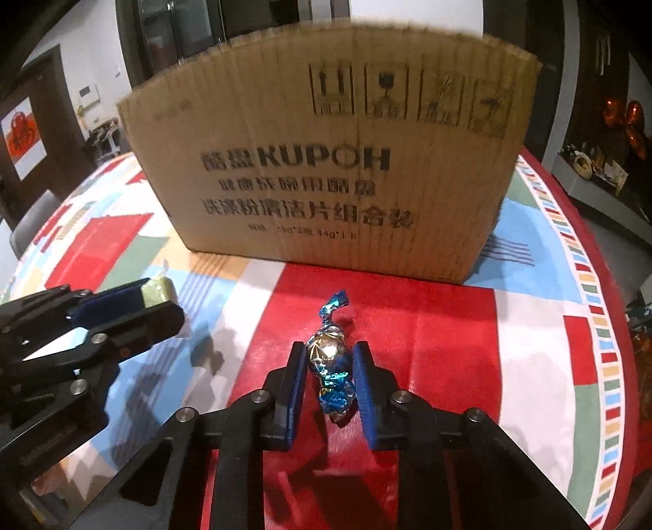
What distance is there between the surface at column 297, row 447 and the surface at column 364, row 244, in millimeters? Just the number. 122
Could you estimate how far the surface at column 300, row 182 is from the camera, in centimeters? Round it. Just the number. 12
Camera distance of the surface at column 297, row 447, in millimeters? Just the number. 110
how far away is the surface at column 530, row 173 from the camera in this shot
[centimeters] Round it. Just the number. 27
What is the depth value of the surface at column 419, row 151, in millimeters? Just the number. 94
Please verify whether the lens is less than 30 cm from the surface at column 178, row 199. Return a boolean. true
